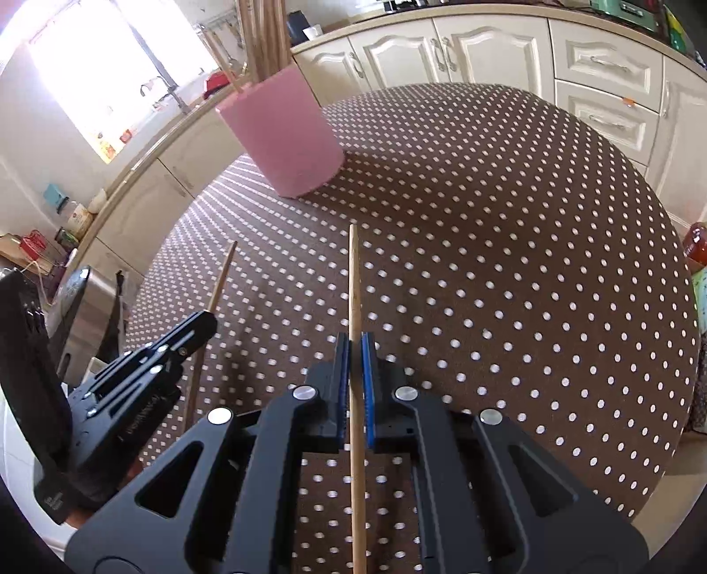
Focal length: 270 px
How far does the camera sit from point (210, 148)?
That's 40.0 in.

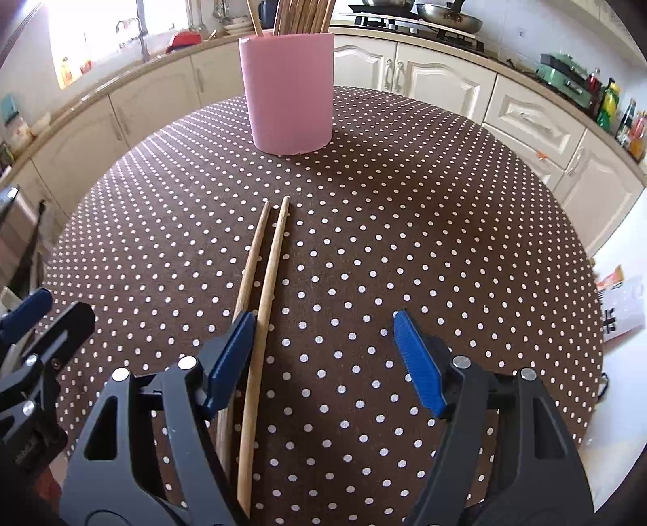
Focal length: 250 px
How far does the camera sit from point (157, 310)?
That's 5.0 in.

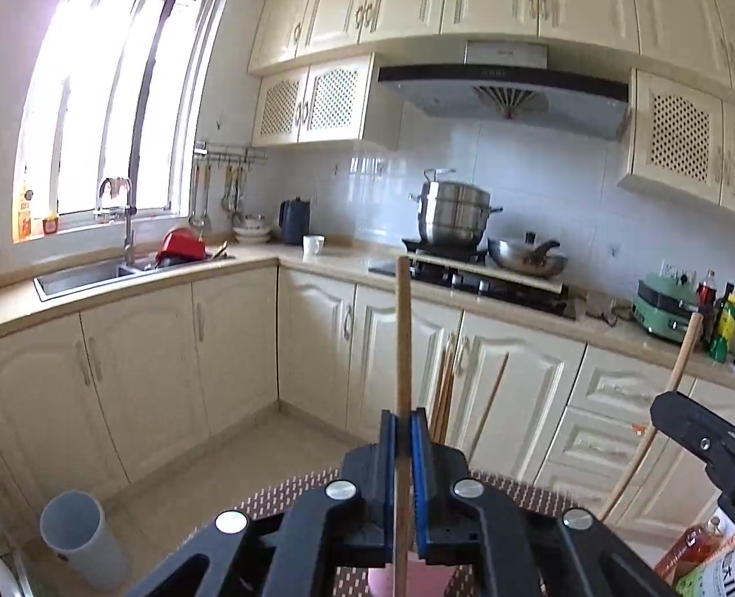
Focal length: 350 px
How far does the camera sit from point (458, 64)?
That's 39.9 in.

